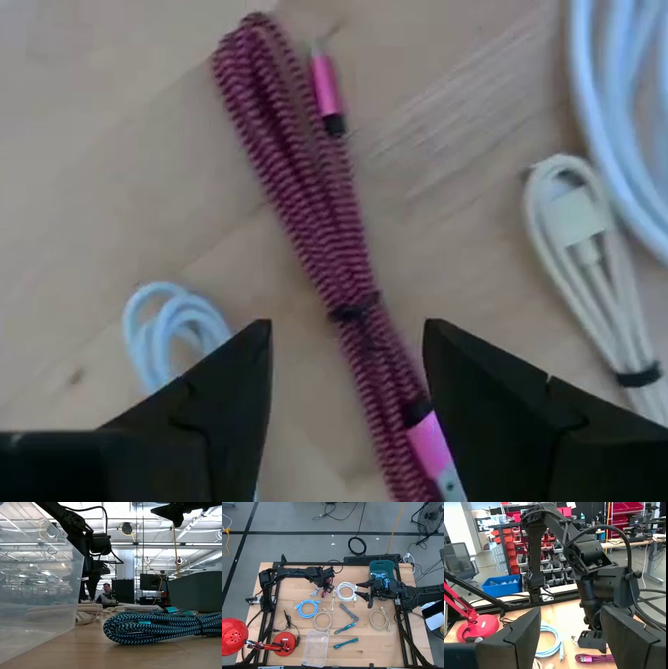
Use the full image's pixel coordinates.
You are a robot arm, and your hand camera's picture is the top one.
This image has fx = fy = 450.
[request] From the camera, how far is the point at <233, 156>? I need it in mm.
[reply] ~132 millimeters
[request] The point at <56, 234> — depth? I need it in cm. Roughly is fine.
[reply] ~13 centimeters
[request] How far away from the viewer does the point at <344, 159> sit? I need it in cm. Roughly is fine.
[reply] ~13 centimeters
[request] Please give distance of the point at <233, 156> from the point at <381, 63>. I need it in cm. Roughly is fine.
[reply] ~5 centimeters
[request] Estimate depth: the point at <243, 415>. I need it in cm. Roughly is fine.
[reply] ~8 centimeters
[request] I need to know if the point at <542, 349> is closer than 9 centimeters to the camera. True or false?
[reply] false
